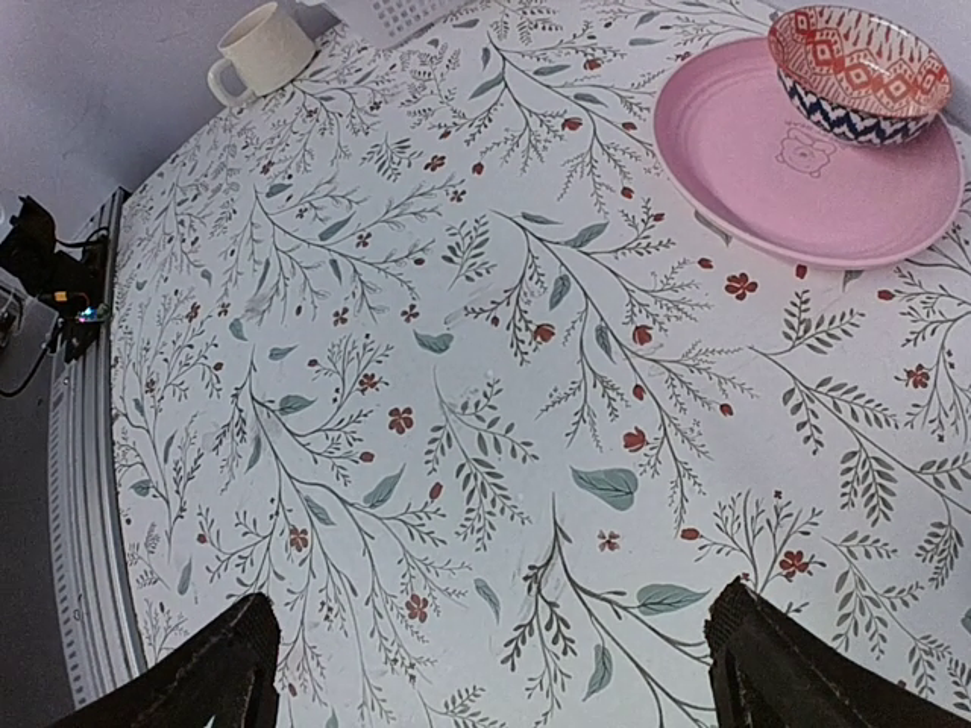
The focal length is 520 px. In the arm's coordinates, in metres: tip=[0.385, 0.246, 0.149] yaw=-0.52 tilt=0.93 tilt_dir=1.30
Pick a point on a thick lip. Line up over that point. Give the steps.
Thick lip: pixel (882, 21)
Spot straight below the gripper: (596, 601)
Gap right in the picture ≈ 0.244 m
Gap up in the picture ≈ 0.288 m
Picture right, in the arm's axes = (cos(yaw), sin(yaw)) = (cos(-0.52), sin(-0.52)) = (0.868, -0.497)
Picture up, in the arm's axes = (-sin(yaw), cos(yaw)) = (0.497, 0.868)
Move = gap right × picture right + gap up × picture up = 0.244 × (0.868, -0.497) + 0.288 × (0.497, 0.868) = (0.355, 0.129) m
Target = tip + move = (0.385, 0.246) + (0.355, 0.129) = (0.740, 0.375) m
Length of the move = √(0.355² + 0.129²) = 0.378 m
Lined up to begin with (within 0.02 m)? 0.378 ≥ 0.02, so no
